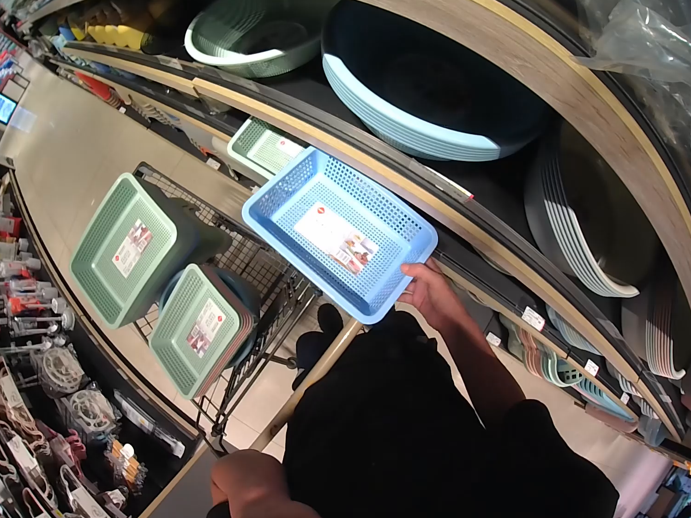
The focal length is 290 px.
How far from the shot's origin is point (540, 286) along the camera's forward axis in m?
0.382

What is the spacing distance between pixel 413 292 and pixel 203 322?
480 millimetres

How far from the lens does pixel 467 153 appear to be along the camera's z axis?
26.7cm

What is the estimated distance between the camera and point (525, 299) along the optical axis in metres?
0.670

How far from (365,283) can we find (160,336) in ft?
1.751

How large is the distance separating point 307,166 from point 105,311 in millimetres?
581

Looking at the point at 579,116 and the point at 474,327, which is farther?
the point at 474,327

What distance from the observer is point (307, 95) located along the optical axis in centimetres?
40.6

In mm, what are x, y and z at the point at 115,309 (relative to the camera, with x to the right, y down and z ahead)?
(-565, 123, 520)

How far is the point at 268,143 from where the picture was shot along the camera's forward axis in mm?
706

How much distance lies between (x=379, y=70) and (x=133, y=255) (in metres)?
0.664

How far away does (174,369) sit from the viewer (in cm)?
56.0

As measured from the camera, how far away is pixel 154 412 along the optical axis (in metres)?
1.180

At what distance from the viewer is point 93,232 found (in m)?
0.480

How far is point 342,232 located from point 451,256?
33.2 cm

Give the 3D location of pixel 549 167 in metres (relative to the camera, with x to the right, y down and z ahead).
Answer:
(0.246, -0.111, 0.265)

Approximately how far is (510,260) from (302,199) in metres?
0.370

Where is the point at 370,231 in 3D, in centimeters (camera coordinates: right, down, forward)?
(4.4, -5.0, 51.1)

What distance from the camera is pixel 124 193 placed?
51.0 cm
